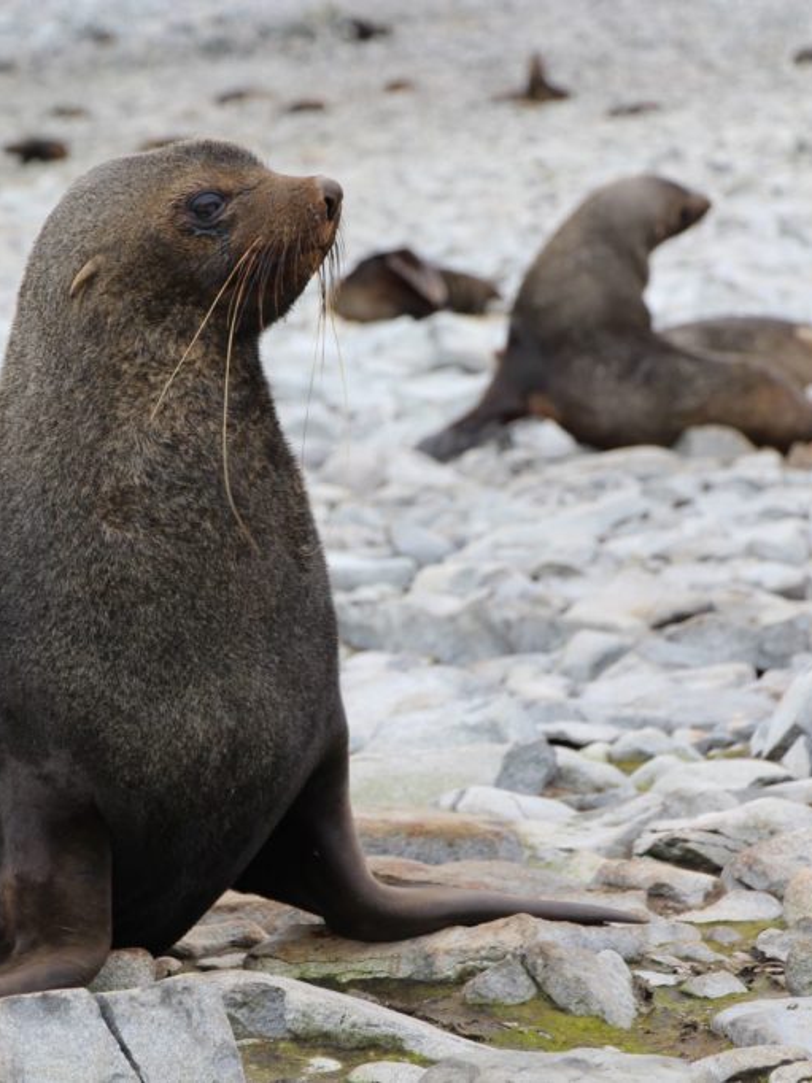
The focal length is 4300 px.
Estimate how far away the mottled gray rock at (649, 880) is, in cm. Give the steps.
Endpoints: (596, 869), (716, 898)
Real size ≈ 22.3 cm
Apparent size = √((716 - 596)² + (898 - 869)²) = 123 px
Distance from the camera = focal length · real size / apparent size = 4300 · 22.3 / 123 = 779.6 cm
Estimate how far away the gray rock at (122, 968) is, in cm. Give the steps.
Endpoints: (90, 983), (156, 975)
Real size ≈ 11.0 cm
Apparent size = √((156 - 90)² + (983 - 975)²) = 66 px
Distance from the camera = focal length · real size / apparent size = 4300 · 11.0 / 66 = 716.7 cm
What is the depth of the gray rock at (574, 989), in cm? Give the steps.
Endpoints: (523, 963), (639, 999)
Real size ≈ 18.9 cm
Apparent size = √((639 - 523)² + (999 - 963)²) = 121 px
Distance from the camera = focal length · real size / apparent size = 4300 · 18.9 / 121 = 671.7 cm
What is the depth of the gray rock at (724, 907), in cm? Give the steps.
Endpoints: (679, 915), (781, 911)
Real size ≈ 17.6 cm
Apparent size = √((781 - 679)² + (915 - 911)²) = 102 px
Distance from the camera = focal length · real size / apparent size = 4300 · 17.6 / 102 = 742.0 cm
